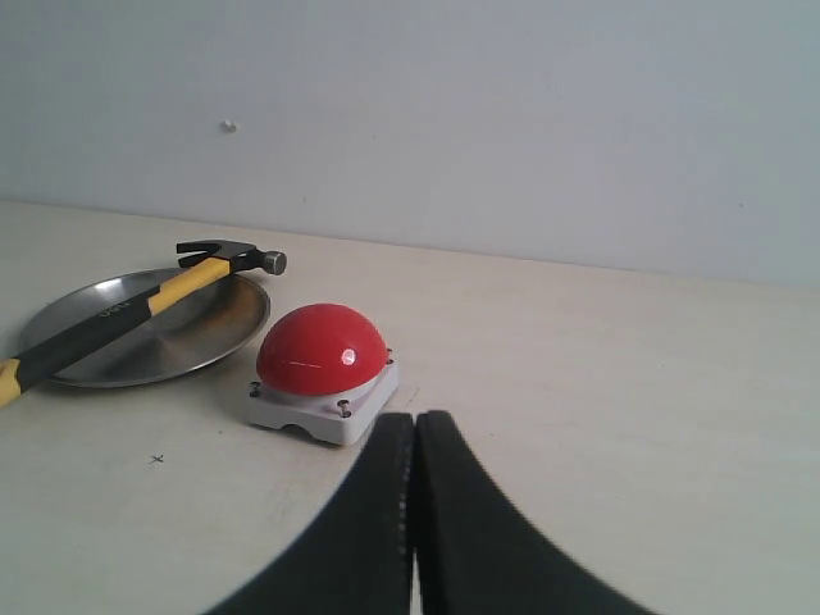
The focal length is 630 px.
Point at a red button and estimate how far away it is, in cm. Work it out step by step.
Location: (323, 349)
Edge pixels: (260, 349), (386, 349)
Size in the image = 386 - 260 = 126 px
Physical size ≈ 8.8 cm
Distance = focal length · physical size / size in the image = 630 · 8.8 / 126 = 44.0 cm
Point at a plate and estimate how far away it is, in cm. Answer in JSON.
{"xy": [218, 319], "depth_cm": 59.0}
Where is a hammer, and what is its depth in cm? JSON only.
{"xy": [221, 256], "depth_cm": 60.7}
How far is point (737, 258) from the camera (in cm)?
64.8
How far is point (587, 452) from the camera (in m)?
0.419
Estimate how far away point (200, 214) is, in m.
0.840
